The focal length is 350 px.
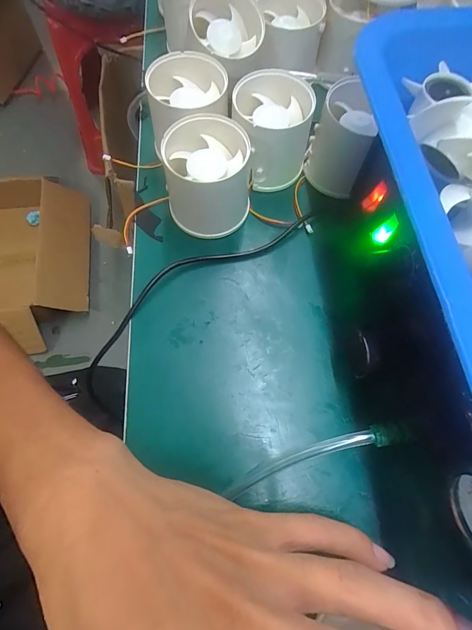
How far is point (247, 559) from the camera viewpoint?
0.14 meters

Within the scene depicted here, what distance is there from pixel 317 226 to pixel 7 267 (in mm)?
1099

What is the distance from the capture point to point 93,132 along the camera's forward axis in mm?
1056

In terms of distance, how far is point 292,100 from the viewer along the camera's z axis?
9.08 inches

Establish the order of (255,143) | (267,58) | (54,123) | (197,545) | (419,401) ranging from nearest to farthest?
1. (197,545)
2. (419,401)
3. (255,143)
4. (267,58)
5. (54,123)

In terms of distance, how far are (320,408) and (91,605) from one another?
0.443ft

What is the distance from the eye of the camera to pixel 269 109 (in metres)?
0.23

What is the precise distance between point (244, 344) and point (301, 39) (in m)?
0.22

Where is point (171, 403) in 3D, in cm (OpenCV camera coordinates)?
(-3.6, 5.0, 19.6)

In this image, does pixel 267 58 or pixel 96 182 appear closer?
pixel 267 58

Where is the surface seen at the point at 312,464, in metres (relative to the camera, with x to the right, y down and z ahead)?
(0.041, 0.081, 0.187)

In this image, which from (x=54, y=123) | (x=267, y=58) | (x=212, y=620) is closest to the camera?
(x=212, y=620)

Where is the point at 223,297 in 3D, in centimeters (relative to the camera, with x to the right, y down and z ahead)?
(-0.8, -1.1, 22.0)

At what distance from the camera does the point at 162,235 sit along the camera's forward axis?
0.775ft

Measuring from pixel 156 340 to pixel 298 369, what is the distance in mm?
87

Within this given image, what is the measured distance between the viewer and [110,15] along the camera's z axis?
0.76 meters

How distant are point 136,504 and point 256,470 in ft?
0.22

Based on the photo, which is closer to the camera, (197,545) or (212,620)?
(212,620)

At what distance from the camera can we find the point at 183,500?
6.10 inches

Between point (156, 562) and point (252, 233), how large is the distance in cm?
18.7

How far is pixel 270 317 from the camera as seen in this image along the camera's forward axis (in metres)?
0.22

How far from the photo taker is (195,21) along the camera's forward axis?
0.24 metres

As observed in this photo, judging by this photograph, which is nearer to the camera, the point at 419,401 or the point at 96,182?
the point at 419,401
